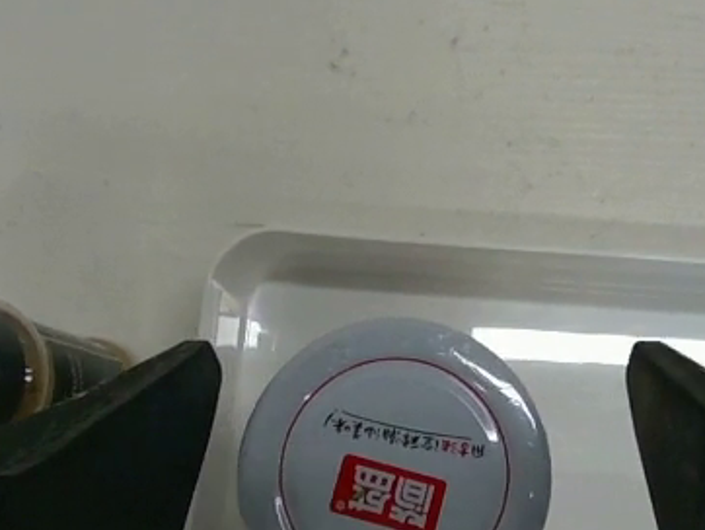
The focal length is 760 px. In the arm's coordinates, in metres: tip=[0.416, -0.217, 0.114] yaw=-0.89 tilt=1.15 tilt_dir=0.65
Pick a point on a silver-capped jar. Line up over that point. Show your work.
Silver-capped jar: pixel (394, 476)
Going straight down, the gripper lands at: (418, 361)
Offset right in the image ≈ -0.005 m
Offset up in the image ≈ -0.022 m
Image right, in the arm's axes = (cos(yaw), sin(yaw)) = (cos(-0.89), sin(-0.89)) = (0.629, -0.777)
Image up, in the arm's axes = (-sin(yaw), cos(yaw)) = (0.777, 0.629)
Move = offset right × image right + offset up × image up = -0.005 × (0.629, -0.777) + (-0.022) × (0.777, 0.629) = (-0.020, -0.010) m
Target = tip + move = (0.416, -0.217) + (-0.020, -0.010) = (0.396, -0.227) m
Length of the move = √((-0.020)² + (-0.010)²) = 0.022 m
Lined up to begin with (within 0.02 m)? 0.022 ≥ 0.02, so no
